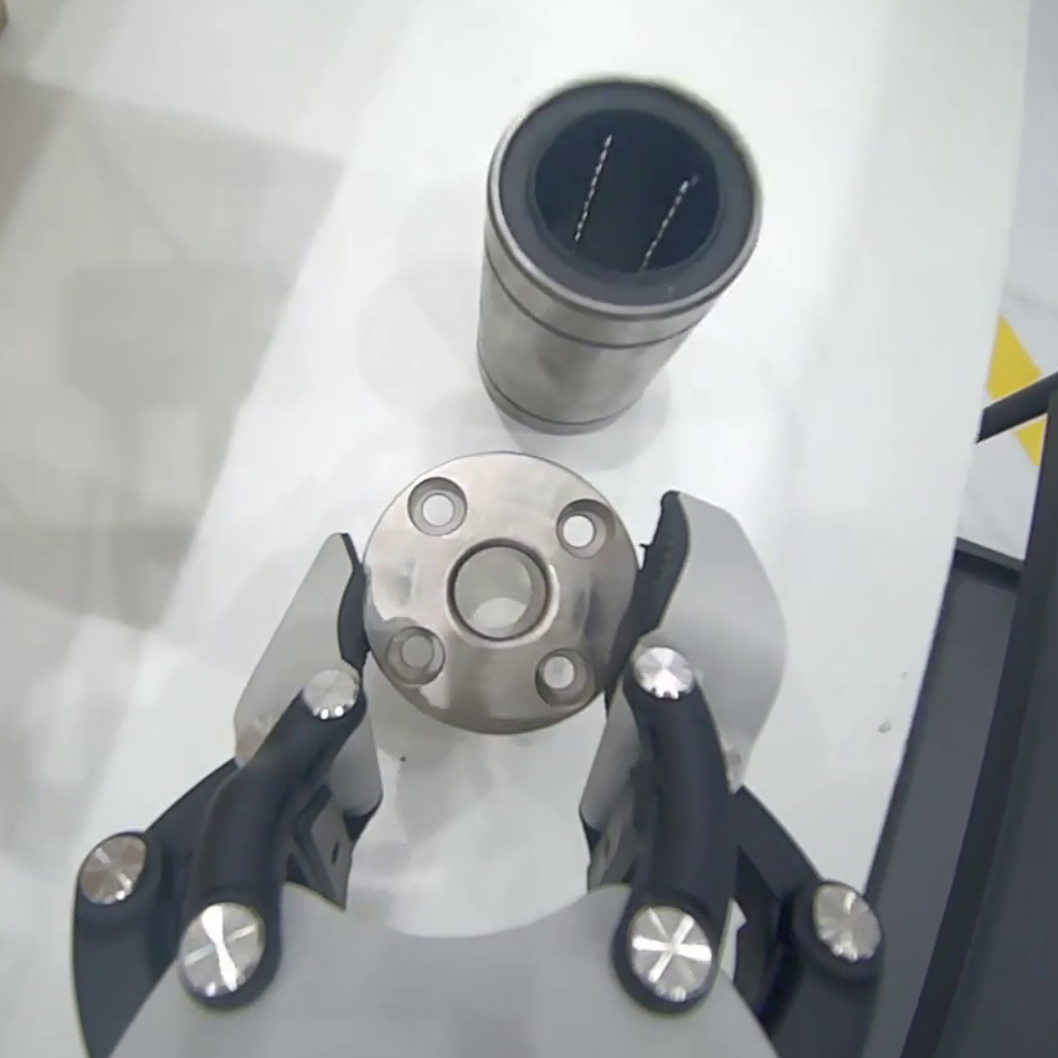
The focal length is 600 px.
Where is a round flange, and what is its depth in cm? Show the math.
Position in the image: (539, 549)
Endpoints: (447, 723), (536, 457)
Apparent span = sqrt((536 - 447)^2 + (723 - 457)^2) = 280 px
Real span ≈ 5.4 cm
Depth = focal length * real span / apparent span = 600 * 5.4 / 280 = 11.6 cm
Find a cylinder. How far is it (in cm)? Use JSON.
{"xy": [622, 194], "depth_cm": 12.4}
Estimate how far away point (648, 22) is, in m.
0.19
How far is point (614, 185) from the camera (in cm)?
12.2
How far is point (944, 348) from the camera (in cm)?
17.4
